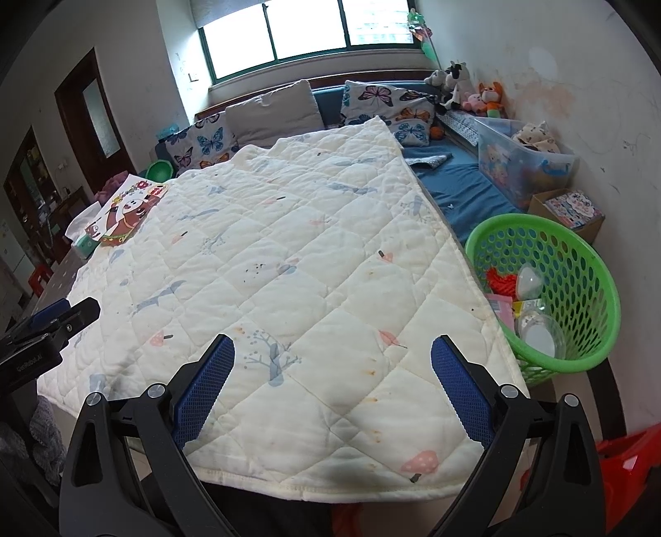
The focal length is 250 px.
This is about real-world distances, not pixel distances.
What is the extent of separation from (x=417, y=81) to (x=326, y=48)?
1.040 meters

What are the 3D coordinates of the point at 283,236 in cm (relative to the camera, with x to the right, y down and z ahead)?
(-6.3, -3.8, 32.4)

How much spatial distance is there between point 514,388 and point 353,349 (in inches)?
5.86

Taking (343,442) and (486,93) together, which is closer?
(343,442)

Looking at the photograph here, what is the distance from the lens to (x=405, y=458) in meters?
0.132

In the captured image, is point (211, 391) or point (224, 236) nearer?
point (211, 391)

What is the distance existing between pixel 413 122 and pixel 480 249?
1314 mm

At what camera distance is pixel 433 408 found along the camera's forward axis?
153 mm

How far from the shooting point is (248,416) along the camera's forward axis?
169 millimetres

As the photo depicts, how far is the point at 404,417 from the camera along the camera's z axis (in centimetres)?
15.3

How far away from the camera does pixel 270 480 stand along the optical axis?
0.131 m

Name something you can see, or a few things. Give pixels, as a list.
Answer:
- cardboard box (570, 211)
- red stool (628, 459)
- clear storage box (521, 161)
- green mesh basket (578, 256)

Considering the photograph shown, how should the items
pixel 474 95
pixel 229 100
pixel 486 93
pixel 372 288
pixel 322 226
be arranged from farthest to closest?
pixel 229 100
pixel 474 95
pixel 486 93
pixel 322 226
pixel 372 288

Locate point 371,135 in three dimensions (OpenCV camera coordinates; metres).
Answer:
(0.091, -0.303, 0.531)

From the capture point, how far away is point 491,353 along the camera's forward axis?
6.72 inches

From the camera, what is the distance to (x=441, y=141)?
129.7cm

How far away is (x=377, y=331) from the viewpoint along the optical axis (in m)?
0.209

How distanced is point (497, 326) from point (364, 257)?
0.154 metres
